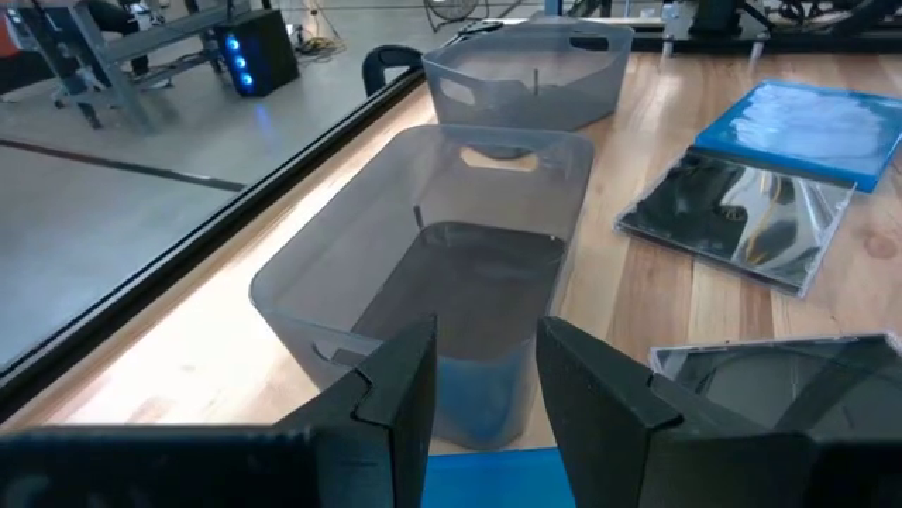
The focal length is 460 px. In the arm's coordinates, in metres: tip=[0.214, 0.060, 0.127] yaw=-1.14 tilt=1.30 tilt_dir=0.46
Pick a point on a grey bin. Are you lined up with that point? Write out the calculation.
Grey bin: pixel (550, 96)
Going straight down, the gripper lands: below the picture
Offset right in the picture: about 0.074 m
Offset up in the picture: about 0.369 m
Picture right, in the arm's axes = (cos(yaw), sin(yaw)) = (cos(-1.14), sin(-1.14)) = (0.418, -0.909)
Picture up, in the arm's axes = (-sin(yaw), cos(yaw)) = (0.909, 0.418)
Move = offset right * picture right + offset up * picture up = 0.074 * (0.418, -0.909) + 0.369 * (0.909, 0.418) = (0.366, 0.087) m
Goal = tip + move = (0.214, 0.060) + (0.366, 0.087) = (0.580, 0.147) m
Length of the move = sqrt(0.366^2 + 0.087^2) = 0.376 m
Lined up (within 0.02 m)? 0.376 >= 0.02, so no
